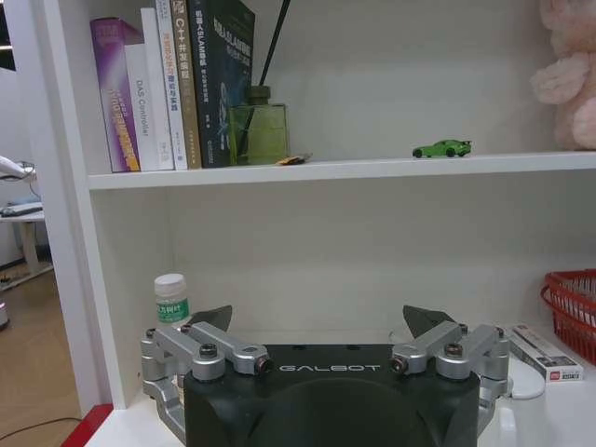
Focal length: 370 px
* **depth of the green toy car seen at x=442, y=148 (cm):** 52
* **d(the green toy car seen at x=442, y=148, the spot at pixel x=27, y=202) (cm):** 449
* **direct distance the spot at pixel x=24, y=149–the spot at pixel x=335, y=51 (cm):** 459
